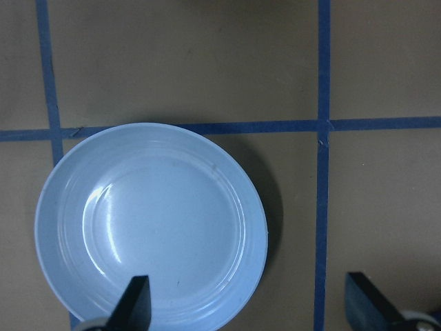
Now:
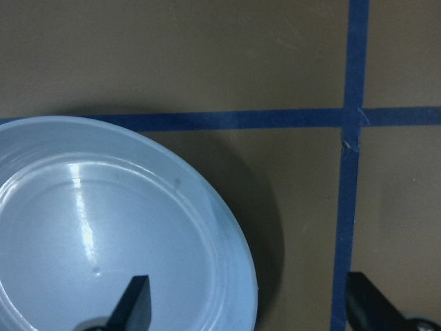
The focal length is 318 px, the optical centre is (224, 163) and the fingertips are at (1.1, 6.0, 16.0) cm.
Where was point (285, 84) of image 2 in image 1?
[282, 105]
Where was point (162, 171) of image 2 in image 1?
[206, 158]
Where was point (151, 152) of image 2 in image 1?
[201, 145]
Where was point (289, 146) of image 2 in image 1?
[285, 143]
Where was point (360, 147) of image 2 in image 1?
[329, 144]
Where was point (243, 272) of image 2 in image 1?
[257, 227]
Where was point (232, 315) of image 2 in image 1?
[249, 259]
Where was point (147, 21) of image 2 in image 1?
[198, 67]
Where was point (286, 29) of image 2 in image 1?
[282, 72]
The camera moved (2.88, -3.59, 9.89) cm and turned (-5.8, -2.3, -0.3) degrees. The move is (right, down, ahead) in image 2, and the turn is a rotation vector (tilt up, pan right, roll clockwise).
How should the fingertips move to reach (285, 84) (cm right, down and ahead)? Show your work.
In image 1: (282, 105)
Lens distortion: small
Without the rotation = (282, 105) rotated by (5.8, 2.3, 0.3) degrees = (297, 71)
Parallax in y = 71 - 84 = -13 px
Pixels from centre = 71 - 163 = -92 px
Depth = (focal length * move down - pixels from centre * move ahead) / parallax = (318 * (-3.59) - (-92) * 9.89) / (-13) = (-1141.62 - (-909.88)) / (-13) = -231.74 / (-13) = 17.8 cm
Right of the camera = (x - centre x) * depth / focal length = (285 - 224) * 17.8 / 318 = 3.4 cm
Down from the camera = (y - centre y) * depth / focal length = (84 - 163) * 17.8 / 318 = -4.4 cm
From the fingertips = (right, down, depth) - fingertips = (3.4, -4.4, 17.8) - (1.1, 6.0, 16.0) = (2.3, -10.4, 1.8) cm
Between the fingers? no
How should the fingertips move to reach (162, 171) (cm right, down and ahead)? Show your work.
In image 1: (206, 158)
Lens distortion: small
Without the rotation = (206, 158) rotated by (5.8, 2.3, 0.3) degrees = (219, 126)
Parallax in x = 219 - 162 = 57 px
Pixels from centre = 219 - 224 = -5 px
Depth = (focal length * move right - pixels from centre * move ahead) / parallax = (318 * 2.88 - (-5) * 9.89) / 57 = (915.84 - (-49.45)) / 57 = 965.29 / 57 = 16.9 cm
Right of the camera = (x - centre x) * depth / focal length = (162 - 224) * 16.9 / 318 = -3.3 cm
Down from the camera = (y - centre y) * depth / focal length = (171 - 163) * 16.9 / 318 = 0.4 cm
From the fingertips = (right, down, depth) - fingertips = (-3.3, 0.4, 16.9) - (1.1, 6.0, 16.0) = (-4.4, -5.6, 0.9) cm
Between the fingers? no
